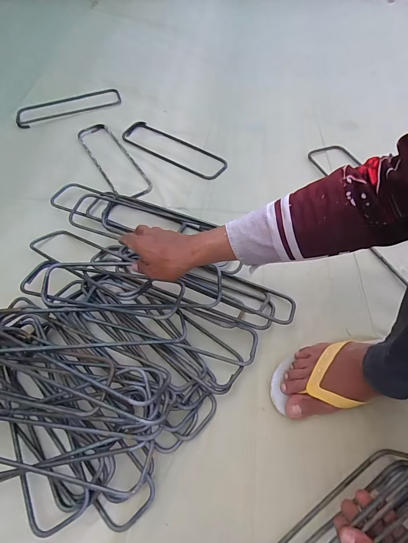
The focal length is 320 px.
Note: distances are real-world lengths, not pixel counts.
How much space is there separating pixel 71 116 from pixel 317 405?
3.114ft

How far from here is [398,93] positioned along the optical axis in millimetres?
1272

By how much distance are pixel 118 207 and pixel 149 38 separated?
36.80 inches

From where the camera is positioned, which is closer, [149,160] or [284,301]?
[284,301]

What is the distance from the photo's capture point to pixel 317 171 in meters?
0.797

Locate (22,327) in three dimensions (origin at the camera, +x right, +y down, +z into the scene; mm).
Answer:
(-303, 94, 525)

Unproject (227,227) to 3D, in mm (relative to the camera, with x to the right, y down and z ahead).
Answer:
(29, -55, 393)

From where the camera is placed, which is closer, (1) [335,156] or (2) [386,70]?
(1) [335,156]

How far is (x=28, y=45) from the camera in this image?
4.443 feet

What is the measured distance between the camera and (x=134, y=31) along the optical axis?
3.967ft

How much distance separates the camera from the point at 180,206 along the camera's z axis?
715mm

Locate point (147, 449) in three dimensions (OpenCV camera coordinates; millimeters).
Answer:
(-79, 251, 443)

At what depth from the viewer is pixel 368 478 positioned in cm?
44.1

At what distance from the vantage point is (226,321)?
1.764 ft

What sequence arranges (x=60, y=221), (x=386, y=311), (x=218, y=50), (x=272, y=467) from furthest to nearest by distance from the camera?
(x=218, y=50)
(x=60, y=221)
(x=386, y=311)
(x=272, y=467)

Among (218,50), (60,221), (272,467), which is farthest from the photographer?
(218,50)

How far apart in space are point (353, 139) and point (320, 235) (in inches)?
46.68

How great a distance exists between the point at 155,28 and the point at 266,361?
4.239 feet

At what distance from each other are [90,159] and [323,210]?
0.646m

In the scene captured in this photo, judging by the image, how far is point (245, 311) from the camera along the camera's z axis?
1.771 ft

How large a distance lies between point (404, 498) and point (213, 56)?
1.339 m

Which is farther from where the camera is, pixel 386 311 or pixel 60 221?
pixel 60 221

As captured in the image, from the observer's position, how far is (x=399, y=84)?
1255mm
